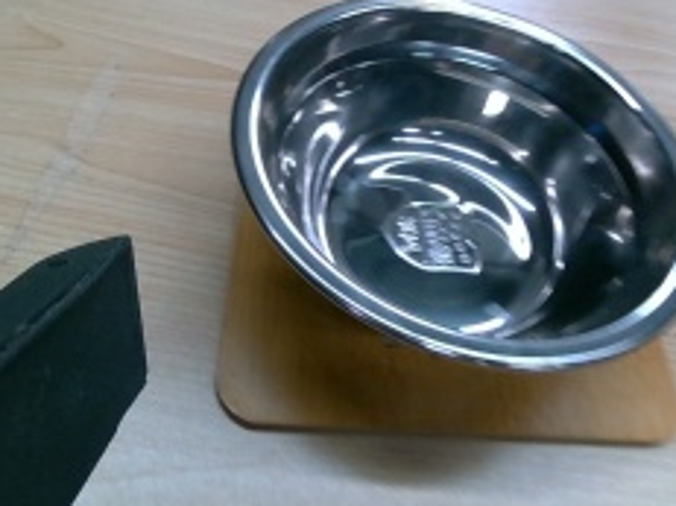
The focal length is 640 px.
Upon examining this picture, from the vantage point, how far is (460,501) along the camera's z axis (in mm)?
171

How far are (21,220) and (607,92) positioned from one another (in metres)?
0.192

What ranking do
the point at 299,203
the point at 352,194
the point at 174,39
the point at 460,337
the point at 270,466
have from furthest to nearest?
the point at 174,39 → the point at 352,194 → the point at 299,203 → the point at 270,466 → the point at 460,337

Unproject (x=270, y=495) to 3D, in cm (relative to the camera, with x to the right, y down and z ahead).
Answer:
(-1.7, 6.2, 16.6)

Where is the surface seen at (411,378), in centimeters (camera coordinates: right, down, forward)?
(2.2, 3.6, 18.6)

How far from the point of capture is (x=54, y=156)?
21.7cm

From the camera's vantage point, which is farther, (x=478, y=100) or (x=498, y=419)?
(x=478, y=100)

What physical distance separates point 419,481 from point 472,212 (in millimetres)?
93

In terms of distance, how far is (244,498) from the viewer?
16.5 cm

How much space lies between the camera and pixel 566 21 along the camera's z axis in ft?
1.024

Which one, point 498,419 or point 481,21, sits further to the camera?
point 481,21

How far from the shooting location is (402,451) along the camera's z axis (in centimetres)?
17.7

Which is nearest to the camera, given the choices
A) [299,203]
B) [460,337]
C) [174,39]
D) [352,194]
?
[460,337]

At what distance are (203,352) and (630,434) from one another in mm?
128

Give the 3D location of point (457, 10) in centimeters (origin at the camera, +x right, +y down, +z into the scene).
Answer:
(4.1, -8.3, 21.1)

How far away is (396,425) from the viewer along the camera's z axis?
0.582 ft

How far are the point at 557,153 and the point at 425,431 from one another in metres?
0.108

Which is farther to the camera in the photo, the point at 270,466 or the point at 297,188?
the point at 297,188

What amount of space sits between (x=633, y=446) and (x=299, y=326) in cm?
10.6

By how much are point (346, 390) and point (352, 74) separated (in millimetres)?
105

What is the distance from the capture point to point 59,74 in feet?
0.782

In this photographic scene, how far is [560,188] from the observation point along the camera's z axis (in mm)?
216

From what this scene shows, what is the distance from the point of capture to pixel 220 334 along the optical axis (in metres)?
0.188
